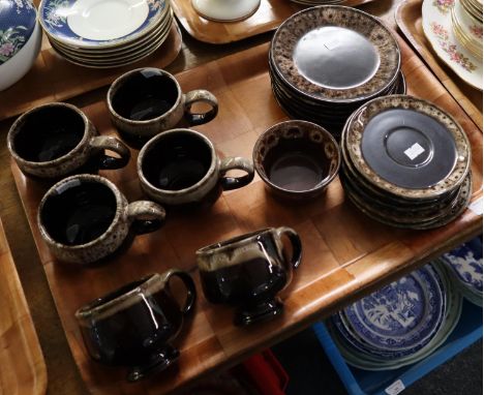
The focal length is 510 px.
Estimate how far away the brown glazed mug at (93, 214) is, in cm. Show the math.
Edges: (37, 215), (166, 215)
Physical span ≈ 18.0 cm
Span in pixels = 166 − 37 = 129 px
Depth = focal length × physical span ÷ span in pixels = 510 × 18.0 ÷ 129 = 71.2 cm
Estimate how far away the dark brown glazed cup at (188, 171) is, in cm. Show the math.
Edges: (136, 167), (253, 167)
Physical span ≈ 17.0 cm
Span in pixels = 253 − 136 = 117 px
Depth = focal length × physical span ÷ span in pixels = 510 × 17.0 ÷ 117 = 74.1 cm
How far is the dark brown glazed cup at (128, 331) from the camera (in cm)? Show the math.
Edges: (81, 335), (196, 288)
Physical span ≈ 14.3 cm
Span in pixels = √((196 − 81)² + (335 − 288)²) = 124 px
Depth = focal length × physical span ÷ span in pixels = 510 × 14.3 ÷ 124 = 58.8 cm
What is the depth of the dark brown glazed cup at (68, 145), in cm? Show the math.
Edges: (13, 158), (123, 141)
Physical span ≈ 16.8 cm
Span in pixels = √((123 − 13)² + (158 − 141)²) = 111 px
Depth = focal length × physical span ÷ span in pixels = 510 × 16.8 ÷ 111 = 77.2 cm
